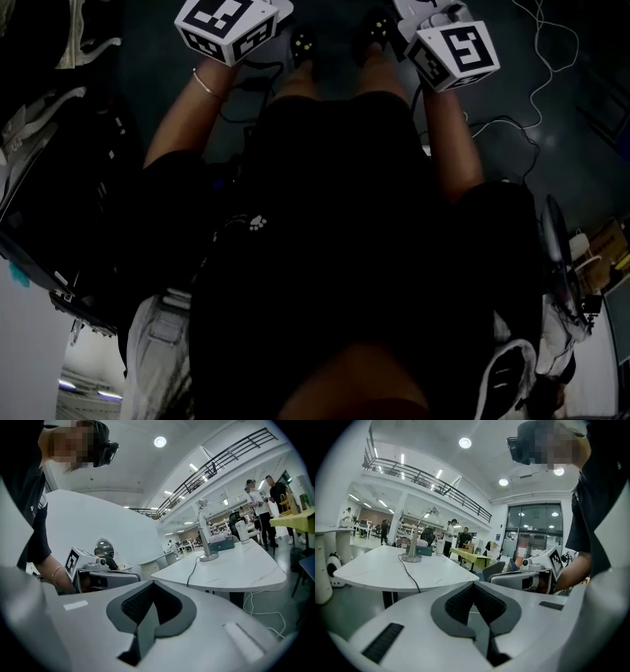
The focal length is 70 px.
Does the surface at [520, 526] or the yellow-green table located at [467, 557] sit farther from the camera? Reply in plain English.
The surface at [520, 526] is further away.

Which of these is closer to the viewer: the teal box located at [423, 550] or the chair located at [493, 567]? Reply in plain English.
The teal box is nearer the lens.

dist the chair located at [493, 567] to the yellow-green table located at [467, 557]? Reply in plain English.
Best guess: 0.85 m.

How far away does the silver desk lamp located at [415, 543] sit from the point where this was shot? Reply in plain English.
The silver desk lamp located at [415, 543] sits about 0.46 m away.

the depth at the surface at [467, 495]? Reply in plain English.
It's 3.97 m away.

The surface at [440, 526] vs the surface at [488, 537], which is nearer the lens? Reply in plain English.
That would be the surface at [440, 526].

